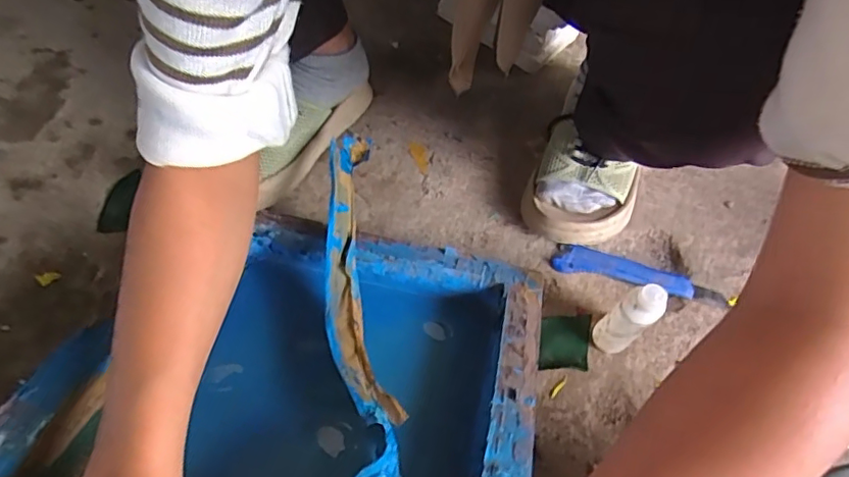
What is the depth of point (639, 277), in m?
0.546
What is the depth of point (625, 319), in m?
0.466
